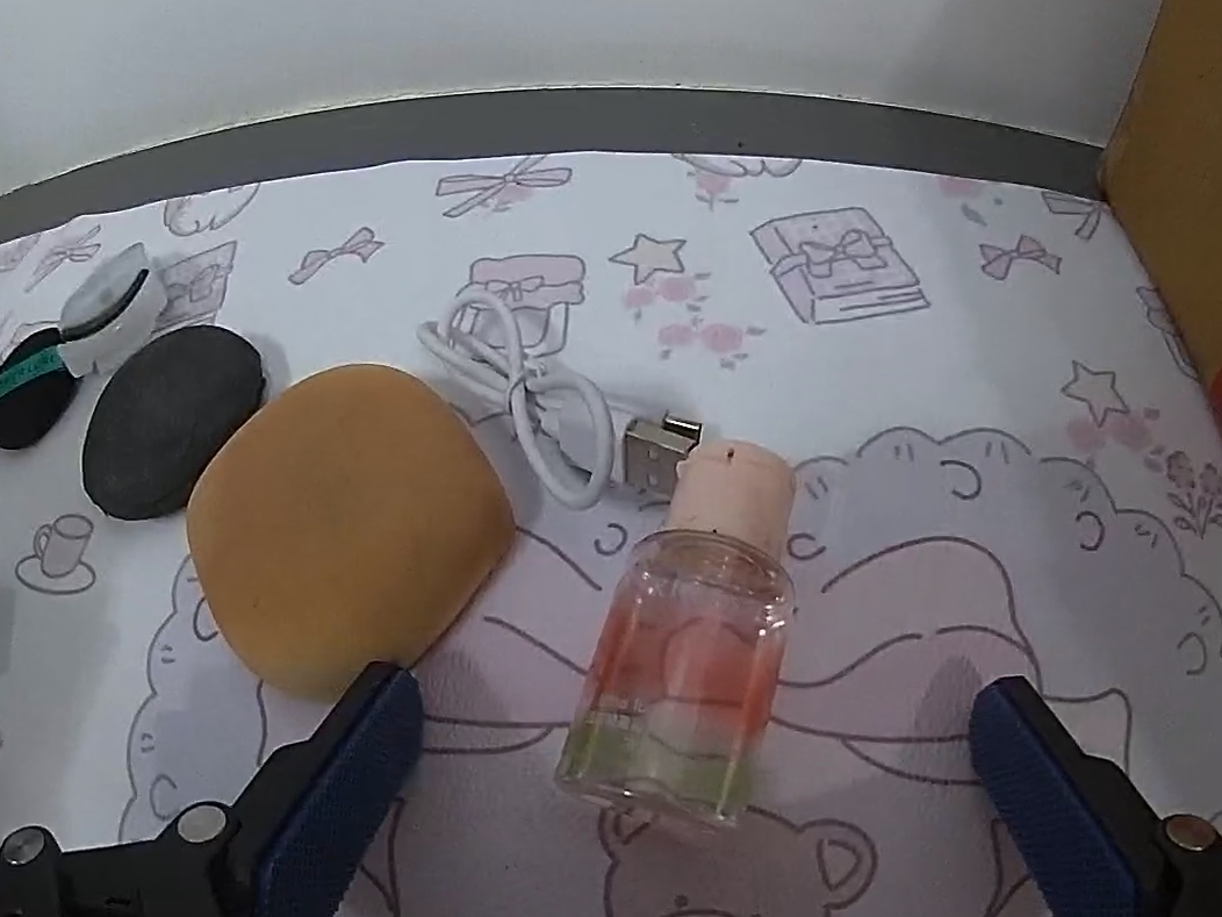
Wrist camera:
**Question:** If the round sponge seen at (351, 517) were exchanged with the small bottle seen at (692, 644), would the round sponge seen at (351, 517) have to travel leftward in the camera's view?
A) yes
B) no
**Answer:** B

**Question:** Printing this photo line by line beginning at the top, would the small bottle seen at (692, 644) start printing earlier than the round compact seen at (170, 408)?
A) no
B) yes
**Answer:** A

**Question:** A tight bounding box around the round sponge seen at (351, 517) must grow to also include the small bottle seen at (692, 644). Which side edge has to be pushed outward, the right or left one?
A) left
B) right
**Answer:** B

**Question:** Would a gripper entering from the right border of the photo reach the round compact seen at (170, 408) sooner than one entering from the left border?
A) no
B) yes
**Answer:** A

**Question:** If you ran np.fliplr on the photo, which side would the round compact seen at (170, 408) appear on, right or left?
A) right
B) left
**Answer:** A

